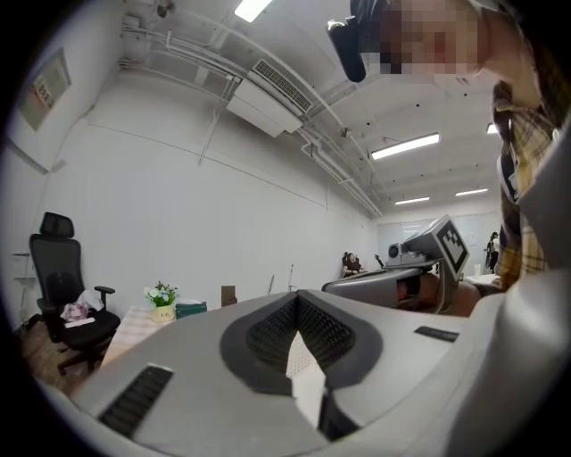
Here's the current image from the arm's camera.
farther from camera: point (264, 180) or point (404, 170)?
Answer: Point (404, 170)
Any idea how far point (264, 180) is from point (332, 167) in m? Roughly is fine.
Answer: 1.4 meters
What's the distance to point (335, 178) from the camera position in m? Roughly is fine.
Answer: 2.7 meters
Depth estimate for point (291, 247), please. (Unit: m) Roughly is fine.
Answer: 2.1 meters
how far away is point (301, 229) from the camera in this shot
(Unit: m) Roughly is fine.
Answer: 2.3 meters
Say the depth of point (257, 175). (Unit: m) Roughly is fine.
Answer: 1.8 meters
How far does the camera sit from point (332, 167) in m? Roughly is fine.
Answer: 2.4 meters
